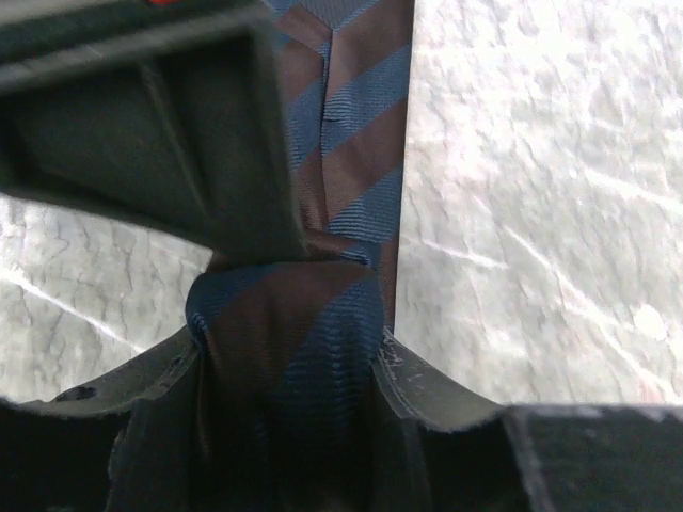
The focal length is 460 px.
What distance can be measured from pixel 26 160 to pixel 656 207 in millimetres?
199

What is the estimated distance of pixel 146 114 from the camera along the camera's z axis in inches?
3.19

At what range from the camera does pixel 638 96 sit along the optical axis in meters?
0.19

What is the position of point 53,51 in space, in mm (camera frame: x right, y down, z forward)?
(-45, -32, 70)

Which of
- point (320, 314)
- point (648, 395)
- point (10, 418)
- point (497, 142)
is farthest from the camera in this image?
point (497, 142)

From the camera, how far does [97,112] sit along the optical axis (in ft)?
0.26

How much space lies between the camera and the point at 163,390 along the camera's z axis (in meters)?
0.07

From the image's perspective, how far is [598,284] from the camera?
0.17m

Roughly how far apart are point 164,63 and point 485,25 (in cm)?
17.2

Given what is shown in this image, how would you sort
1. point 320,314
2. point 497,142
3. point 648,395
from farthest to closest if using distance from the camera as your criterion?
point 497,142, point 648,395, point 320,314

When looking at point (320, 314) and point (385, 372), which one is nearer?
point (385, 372)

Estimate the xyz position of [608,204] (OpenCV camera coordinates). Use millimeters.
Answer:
(99, -19, 176)

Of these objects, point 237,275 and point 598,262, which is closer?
point 237,275

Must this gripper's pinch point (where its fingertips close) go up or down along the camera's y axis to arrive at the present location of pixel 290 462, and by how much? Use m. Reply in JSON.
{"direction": "down", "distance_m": 0.032}

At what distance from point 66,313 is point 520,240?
0.16 m

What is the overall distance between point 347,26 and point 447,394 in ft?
0.51

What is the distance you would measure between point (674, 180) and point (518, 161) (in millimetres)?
58

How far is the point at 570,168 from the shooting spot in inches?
7.10

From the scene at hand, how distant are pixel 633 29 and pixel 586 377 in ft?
0.50

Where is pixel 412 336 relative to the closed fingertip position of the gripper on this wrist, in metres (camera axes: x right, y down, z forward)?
(0.039, 0.009, 0.008)

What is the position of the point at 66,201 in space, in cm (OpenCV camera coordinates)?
(-5.8, -1.2, 9.4)

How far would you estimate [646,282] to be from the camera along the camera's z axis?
0.544 feet

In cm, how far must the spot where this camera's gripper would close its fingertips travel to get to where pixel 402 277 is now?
4.1

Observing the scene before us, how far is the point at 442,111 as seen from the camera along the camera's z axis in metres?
0.19

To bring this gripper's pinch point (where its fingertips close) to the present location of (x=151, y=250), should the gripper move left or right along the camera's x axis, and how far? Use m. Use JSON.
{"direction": "left", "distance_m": 0.054}

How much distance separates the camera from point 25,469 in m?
0.04

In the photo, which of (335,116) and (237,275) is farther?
(335,116)
